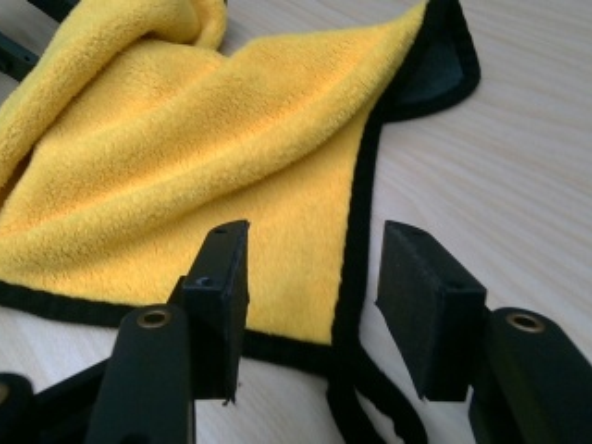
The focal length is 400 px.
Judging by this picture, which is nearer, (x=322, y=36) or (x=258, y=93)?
(x=258, y=93)

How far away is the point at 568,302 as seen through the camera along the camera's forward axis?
0.155 meters

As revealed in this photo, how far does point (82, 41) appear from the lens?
18.8 cm

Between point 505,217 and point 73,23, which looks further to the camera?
point 73,23

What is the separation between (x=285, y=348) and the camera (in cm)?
14.9

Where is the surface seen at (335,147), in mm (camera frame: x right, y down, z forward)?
(19, -37, 201)

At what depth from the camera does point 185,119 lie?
0.613ft

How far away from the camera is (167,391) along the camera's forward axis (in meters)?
0.054

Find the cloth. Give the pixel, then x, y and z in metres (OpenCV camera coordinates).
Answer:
(161, 167), at (-0.063, -0.026, 0.185)

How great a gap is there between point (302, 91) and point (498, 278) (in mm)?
125

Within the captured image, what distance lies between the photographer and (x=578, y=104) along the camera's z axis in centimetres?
21.5

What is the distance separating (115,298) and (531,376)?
0.494 ft

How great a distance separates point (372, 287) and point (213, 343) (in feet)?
0.327

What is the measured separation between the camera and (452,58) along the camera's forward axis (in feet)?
0.766

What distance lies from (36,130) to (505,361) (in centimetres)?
20.6

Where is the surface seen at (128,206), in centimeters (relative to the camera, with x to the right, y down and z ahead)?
(-7.3, -0.7, 17.1)

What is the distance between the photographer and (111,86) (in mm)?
197

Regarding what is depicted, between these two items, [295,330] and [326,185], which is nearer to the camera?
[295,330]
